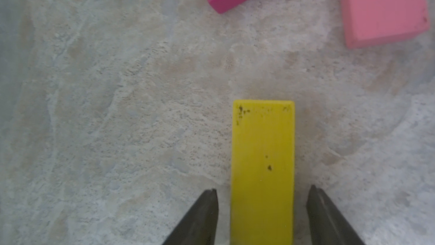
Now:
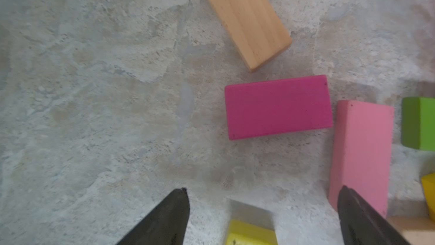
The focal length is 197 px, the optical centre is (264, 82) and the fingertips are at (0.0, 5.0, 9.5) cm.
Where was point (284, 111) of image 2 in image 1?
out of view
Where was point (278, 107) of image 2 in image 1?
out of view
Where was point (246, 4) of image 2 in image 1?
out of view
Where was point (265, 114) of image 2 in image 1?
out of view
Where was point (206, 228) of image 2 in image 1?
[219, 117]
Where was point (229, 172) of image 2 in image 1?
[227, 53]
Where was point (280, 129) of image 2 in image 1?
out of view
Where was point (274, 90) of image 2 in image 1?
out of view
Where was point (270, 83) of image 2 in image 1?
out of view
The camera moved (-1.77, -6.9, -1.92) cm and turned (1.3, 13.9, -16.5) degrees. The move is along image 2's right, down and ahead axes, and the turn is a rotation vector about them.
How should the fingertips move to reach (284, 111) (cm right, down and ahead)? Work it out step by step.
In image 1: out of view, so can't triangulate
Depth by eye ≈ 10.6 cm
Right of the camera ≈ 1.1 cm
Down from the camera ≈ 1.4 cm
From the fingertips = (right, down, depth) - fingertips = (1.1, 1.4, 10.6) - (0.0, 5.0, 9.5) = (1.1, -3.6, 1.1) cm
Between the fingers? no
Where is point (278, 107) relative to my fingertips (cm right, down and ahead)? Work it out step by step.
In image 1: out of view, so can't triangulate
Depth by eye ≈ 10.6 cm
Right of the camera ≈ 0.8 cm
Down from the camera ≈ 1.2 cm
From the fingertips = (right, down, depth) - fingertips = (0.8, 1.2, 10.6) - (0.0, 5.0, 9.5) = (0.8, -3.8, 1.1) cm
Between the fingers? no
